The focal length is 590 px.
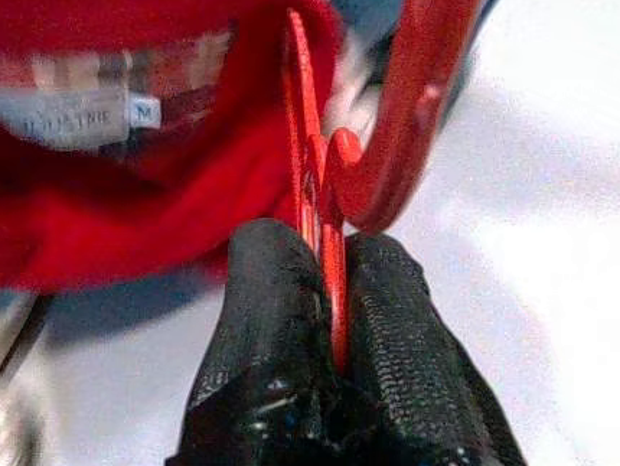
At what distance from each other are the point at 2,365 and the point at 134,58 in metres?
0.20

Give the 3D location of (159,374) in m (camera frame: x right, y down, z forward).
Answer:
(-0.071, 0.066, 0.273)

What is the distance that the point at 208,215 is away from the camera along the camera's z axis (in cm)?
23.8

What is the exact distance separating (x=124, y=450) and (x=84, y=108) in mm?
146

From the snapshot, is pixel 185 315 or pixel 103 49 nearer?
pixel 103 49

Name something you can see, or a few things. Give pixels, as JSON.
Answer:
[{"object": "red hanger", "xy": [447, 31]}]

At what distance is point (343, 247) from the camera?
84mm

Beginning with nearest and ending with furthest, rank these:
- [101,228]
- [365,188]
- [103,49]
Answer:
1. [365,188]
2. [103,49]
3. [101,228]

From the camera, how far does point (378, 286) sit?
75 mm

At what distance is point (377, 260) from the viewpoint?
8.0 cm

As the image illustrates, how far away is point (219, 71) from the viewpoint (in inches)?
7.46

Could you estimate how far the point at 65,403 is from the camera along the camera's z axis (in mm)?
274

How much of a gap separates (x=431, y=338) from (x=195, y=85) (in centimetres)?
14.5

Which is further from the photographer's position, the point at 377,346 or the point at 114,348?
the point at 114,348

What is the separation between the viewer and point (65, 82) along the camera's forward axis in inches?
6.76

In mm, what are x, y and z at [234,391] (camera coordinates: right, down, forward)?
(-8, 16, 60)

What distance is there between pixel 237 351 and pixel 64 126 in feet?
0.50

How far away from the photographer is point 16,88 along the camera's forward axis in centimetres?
17.0
